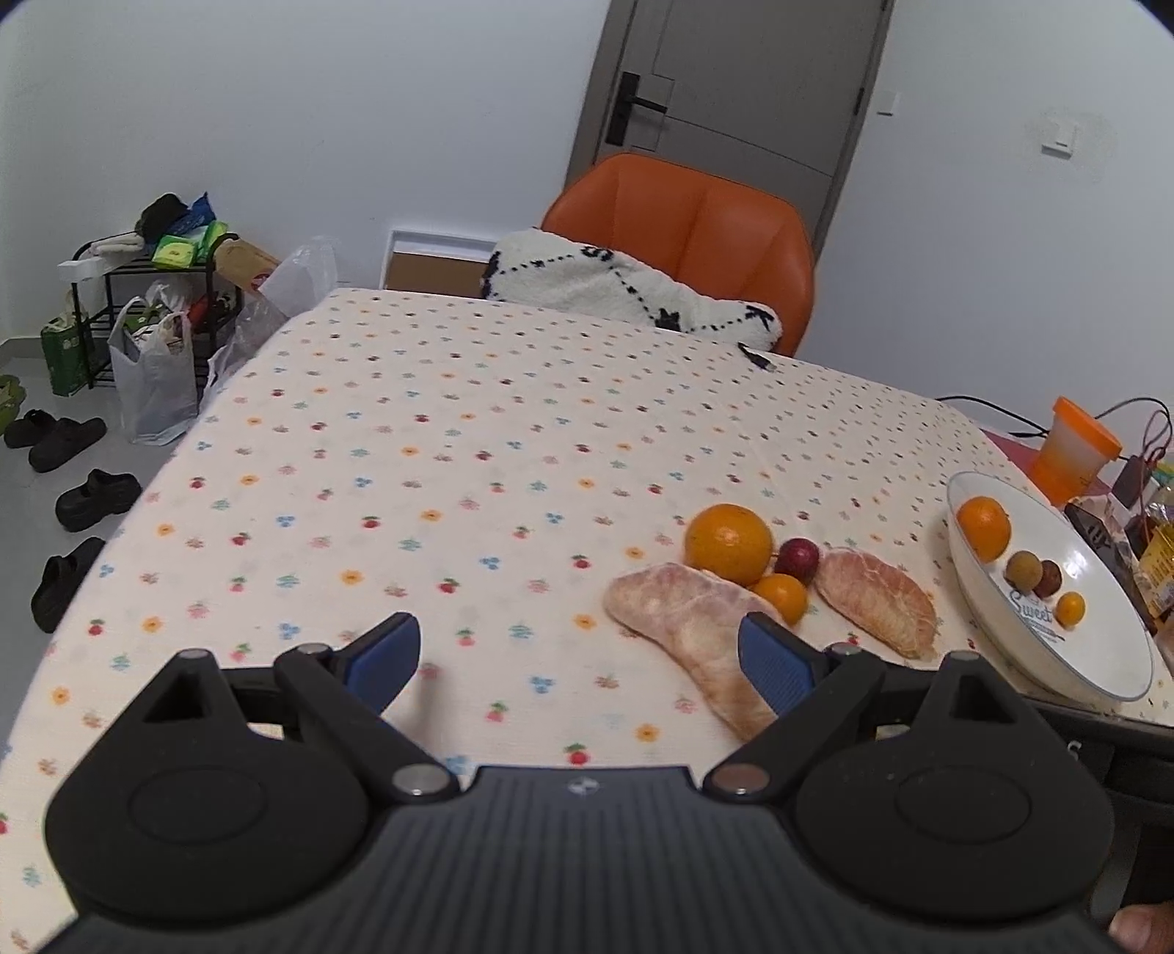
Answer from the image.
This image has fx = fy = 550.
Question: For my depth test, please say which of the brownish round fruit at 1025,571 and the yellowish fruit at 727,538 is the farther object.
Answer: The brownish round fruit is more distant.

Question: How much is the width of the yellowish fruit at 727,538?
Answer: I'd put it at 37 mm.

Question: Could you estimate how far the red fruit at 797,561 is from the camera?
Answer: The camera is 231 mm from the red fruit at 797,561.

